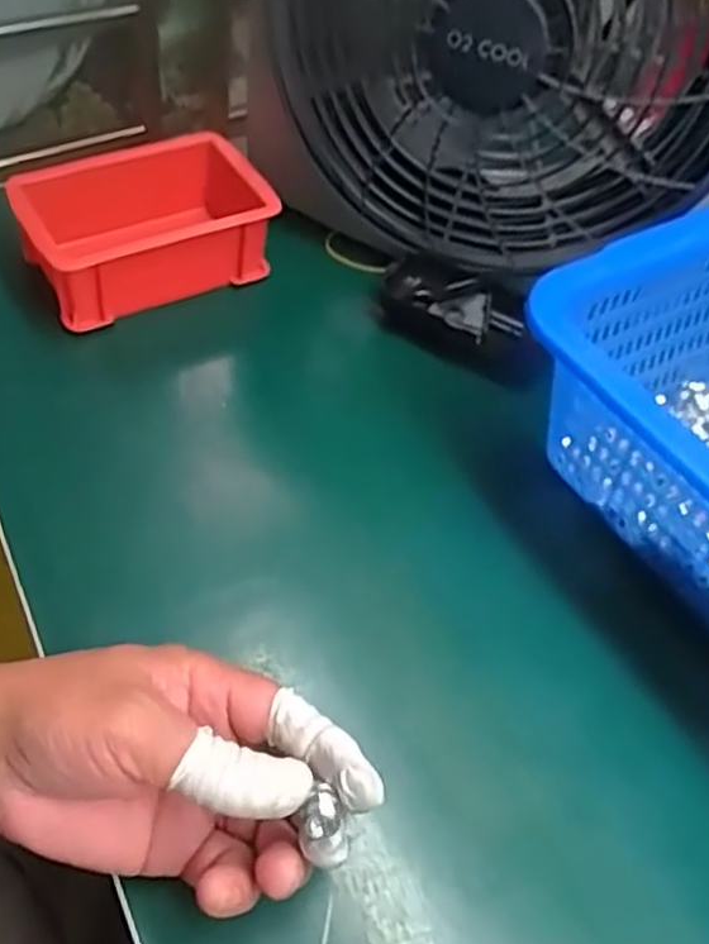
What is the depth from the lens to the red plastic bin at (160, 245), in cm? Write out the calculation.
Edge pixels: (29, 260), (272, 188)
Actual size across the view ≈ 16.0 cm
Size in pixels = sqrt((272 - 29)^2 + (260 - 188)^2) = 253 px
Focal length ≈ 820 px
Depth = focal length * actual size / size in pixels = 820 * 16.0 / 253 = 51.9 cm
